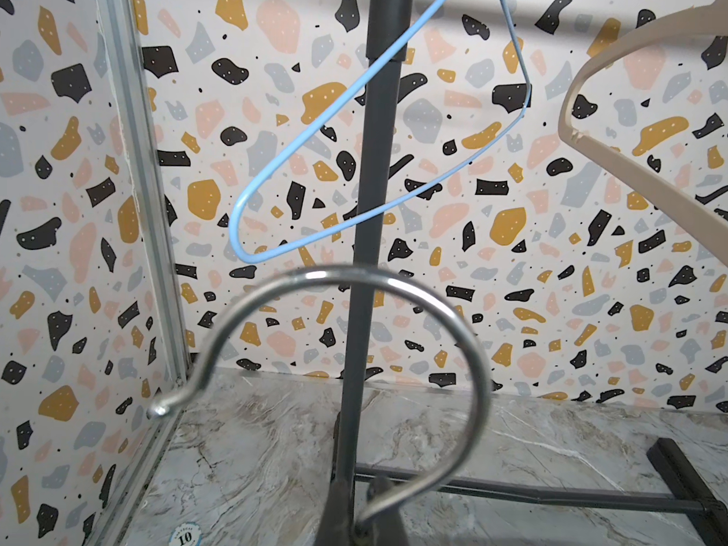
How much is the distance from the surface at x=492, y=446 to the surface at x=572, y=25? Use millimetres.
606 millimetres

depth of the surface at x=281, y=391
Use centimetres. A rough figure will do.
73 centimetres

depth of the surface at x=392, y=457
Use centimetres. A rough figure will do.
64 centimetres

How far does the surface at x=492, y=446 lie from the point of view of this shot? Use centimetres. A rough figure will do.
68 centimetres

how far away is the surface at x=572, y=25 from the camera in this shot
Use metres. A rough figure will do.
0.51 metres

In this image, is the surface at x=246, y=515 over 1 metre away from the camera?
no

